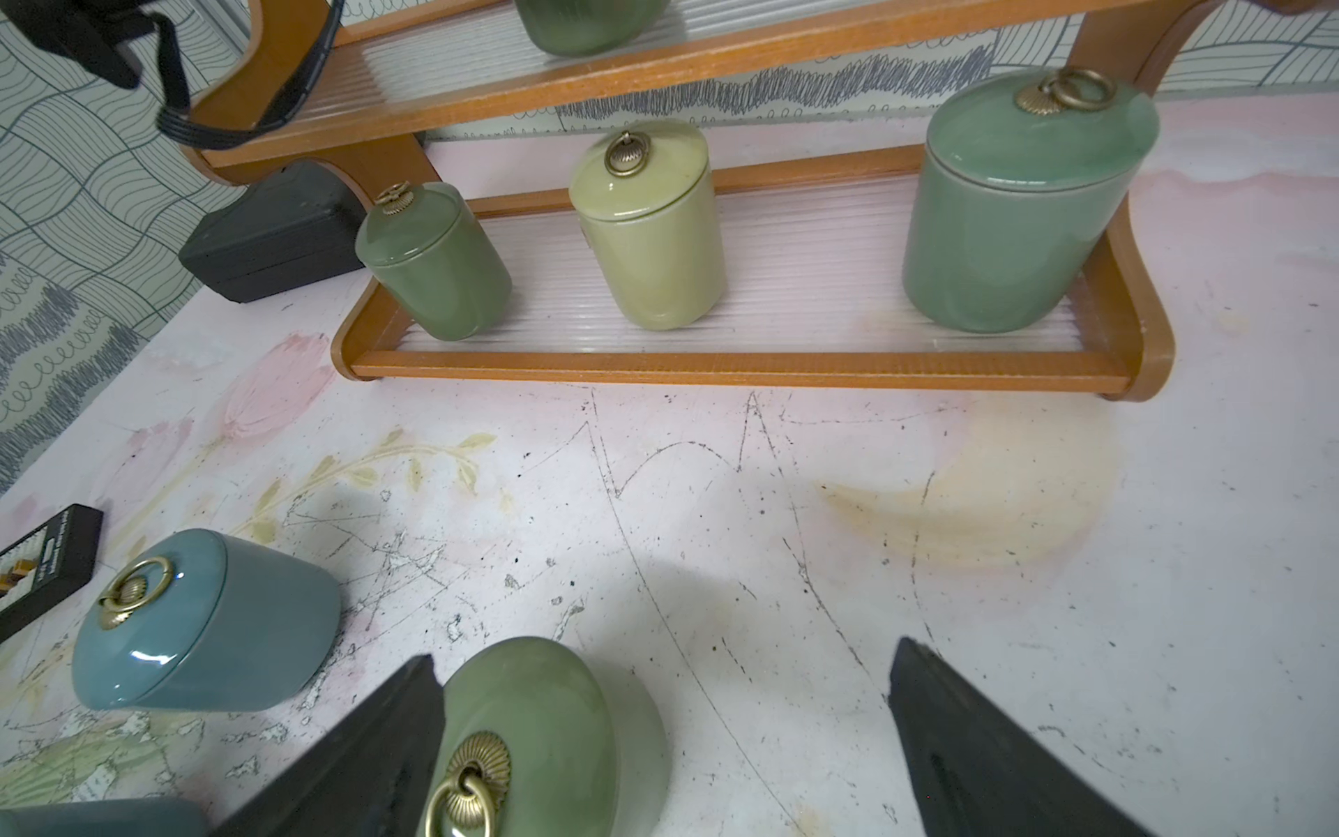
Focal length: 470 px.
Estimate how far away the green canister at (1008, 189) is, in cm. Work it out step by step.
Actual span ≈ 8.2 cm
Opposite edges: (925, 142), (1097, 240)
Span in the image = √((1097 - 925)² + (240 - 142)²) = 198 px
Depth = focal length × actual span / span in the image = 470 × 8.2 / 198 = 19.5 cm
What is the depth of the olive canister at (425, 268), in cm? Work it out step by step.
Actual span ≈ 7.0 cm
Opposite edges: (394, 297), (478, 222)
Span in the image = √((478 - 394)² + (297 - 222)²) = 113 px
Depth = focal length × actual span / span in the image = 470 × 7.0 / 113 = 29.1 cm
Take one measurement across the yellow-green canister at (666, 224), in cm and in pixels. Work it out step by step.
Actual span ≈ 7.4 cm
Opposite edges: (586, 237), (718, 216)
Span in the image = √((718 - 586)² + (237 - 216)²) = 134 px
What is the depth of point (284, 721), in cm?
25.8
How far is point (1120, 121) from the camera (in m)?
0.178
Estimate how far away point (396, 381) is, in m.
0.375
